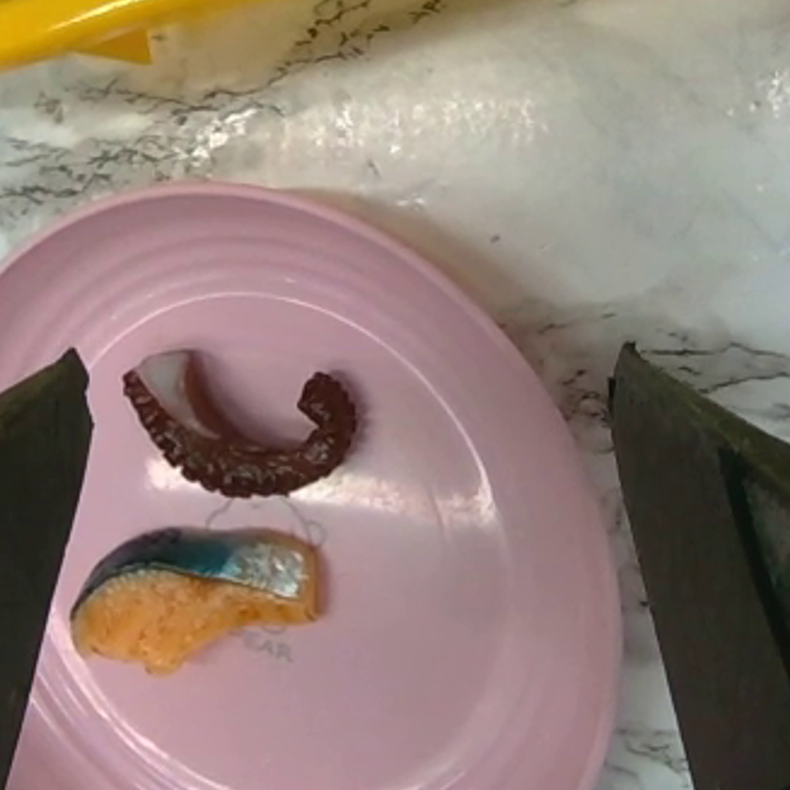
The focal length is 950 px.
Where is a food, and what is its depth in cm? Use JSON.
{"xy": [172, 590], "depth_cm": 25.3}
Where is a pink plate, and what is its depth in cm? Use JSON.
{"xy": [445, 699], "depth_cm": 24.3}
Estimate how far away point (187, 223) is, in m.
0.243
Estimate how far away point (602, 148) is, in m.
0.222
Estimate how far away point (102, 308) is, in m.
0.265
